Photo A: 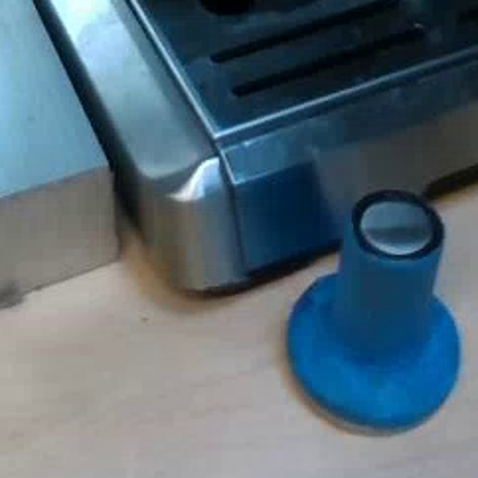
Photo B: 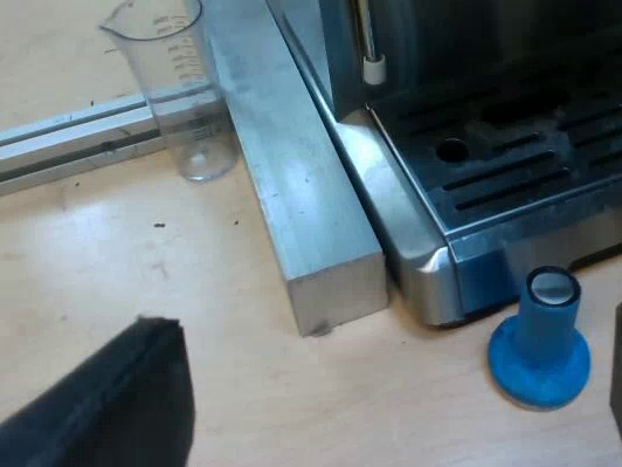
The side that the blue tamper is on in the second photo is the right.
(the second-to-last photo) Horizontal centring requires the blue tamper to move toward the left.
